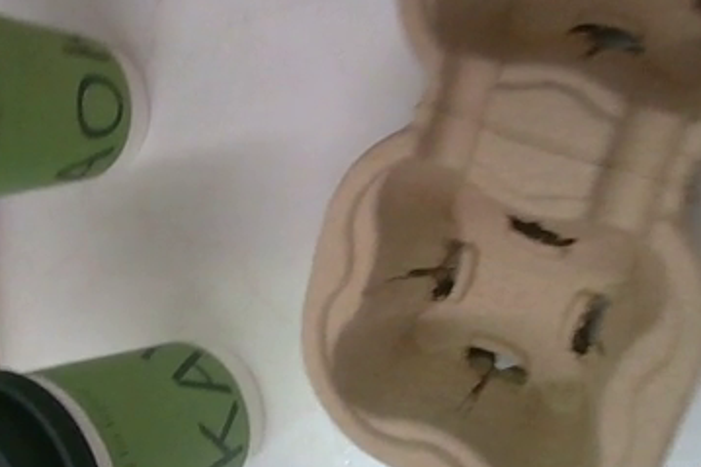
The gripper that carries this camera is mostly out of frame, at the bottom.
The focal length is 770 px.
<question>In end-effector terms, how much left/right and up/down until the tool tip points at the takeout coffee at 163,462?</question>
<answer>2.2 in left, 5.2 in down.</answer>
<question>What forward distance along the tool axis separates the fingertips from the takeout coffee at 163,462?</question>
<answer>About 4.9 in.</answer>
